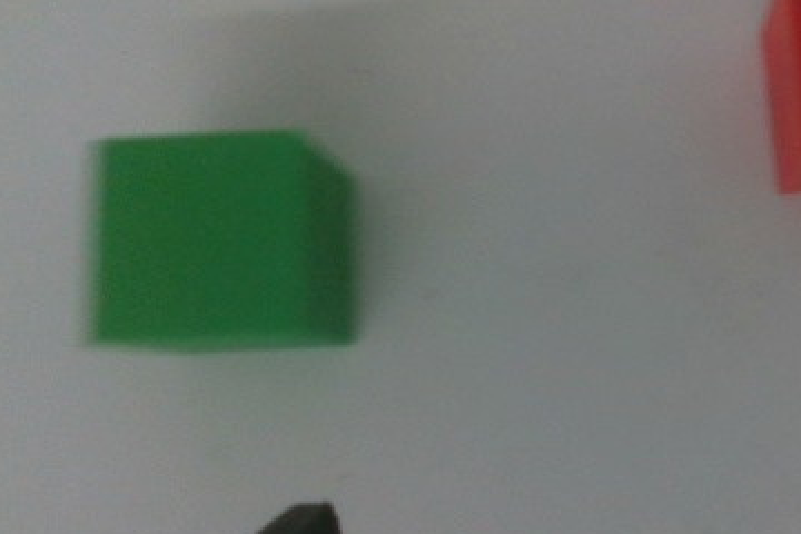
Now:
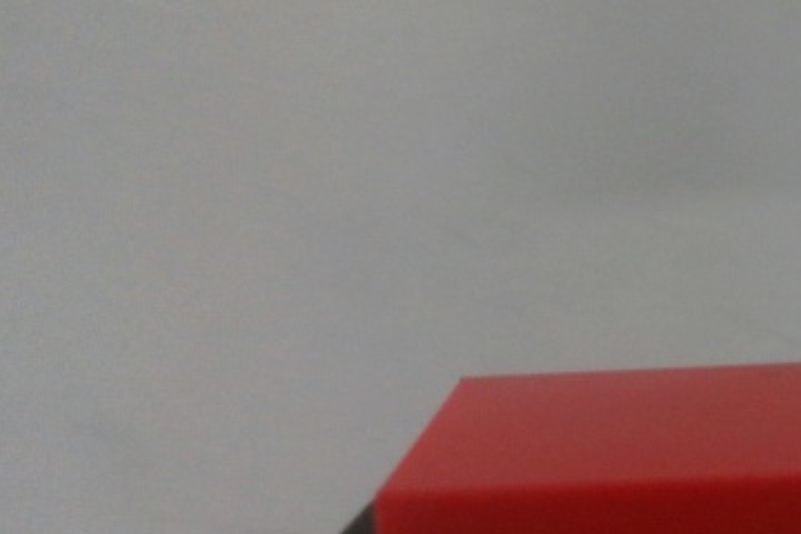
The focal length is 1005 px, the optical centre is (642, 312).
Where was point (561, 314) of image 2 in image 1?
out of view
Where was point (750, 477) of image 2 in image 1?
moved
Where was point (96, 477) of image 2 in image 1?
out of view
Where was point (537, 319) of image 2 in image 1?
out of view
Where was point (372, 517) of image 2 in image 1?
on the gripper
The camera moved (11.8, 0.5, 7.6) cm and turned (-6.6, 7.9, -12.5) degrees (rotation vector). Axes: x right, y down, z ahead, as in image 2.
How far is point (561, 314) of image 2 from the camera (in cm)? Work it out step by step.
Match in image 1: out of view, so can't triangulate
Depth ≈ 22.5 cm
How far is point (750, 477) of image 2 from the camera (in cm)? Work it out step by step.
Match in image 1: it moved, so can't triangulate
Depth ≈ 9.6 cm
